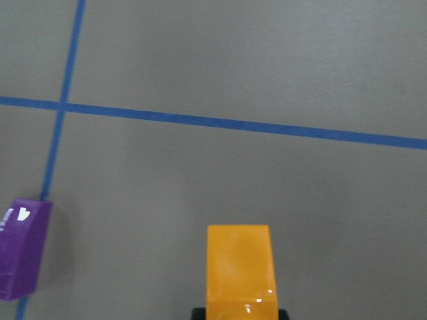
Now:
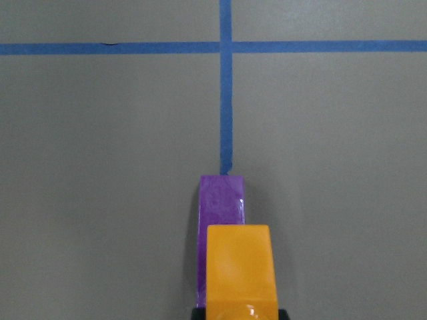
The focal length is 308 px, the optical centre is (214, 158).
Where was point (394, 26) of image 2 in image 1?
[225, 107]
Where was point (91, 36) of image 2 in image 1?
[23, 94]
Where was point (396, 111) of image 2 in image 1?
[213, 170]
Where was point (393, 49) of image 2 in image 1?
[221, 124]
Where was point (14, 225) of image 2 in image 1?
out of view
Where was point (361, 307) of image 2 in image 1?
[158, 308]
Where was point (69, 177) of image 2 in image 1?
out of view
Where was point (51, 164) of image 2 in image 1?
out of view
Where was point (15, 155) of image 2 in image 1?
out of view
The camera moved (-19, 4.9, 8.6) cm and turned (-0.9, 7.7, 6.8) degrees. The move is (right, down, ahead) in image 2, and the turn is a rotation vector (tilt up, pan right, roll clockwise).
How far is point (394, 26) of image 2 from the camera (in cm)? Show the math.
Same point in image 1: (225, 107)
Lens distortion: small
Without the rotation = (225, 107) rotated by (0.9, -7.7, -6.8) degrees = (177, 103)
Shift in x = 177 - 394 = -217 px
Pixels from centre = 177 - 214 = -37 px
Depth = (focal length * move right - pixels from centre * move ahead) / shift = (308 * (-19) - (-37) * 8.6) / (-217) = (-5852 - (-318.2)) / (-217) = -5533.8 / (-217) = 25.5 cm
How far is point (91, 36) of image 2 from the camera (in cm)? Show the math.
Same point in image 1: (23, 94)
Lens distortion: small
Without the rotation = (23, 94) rotated by (0.9, -7.7, -6.8) degrees = (-48, 110)
Shift in x = -48 - 91 = -139 px
Pixels from centre = -48 - 214 = -262 px
Depth = (focal length * move right - pixels from centre * move ahead) / shift = (308 * (-19) - (-262) * 8.6) / (-139) = (-5852 - (-2253.2)) / (-139) = -3598.8 / (-139) = 25.9 cm
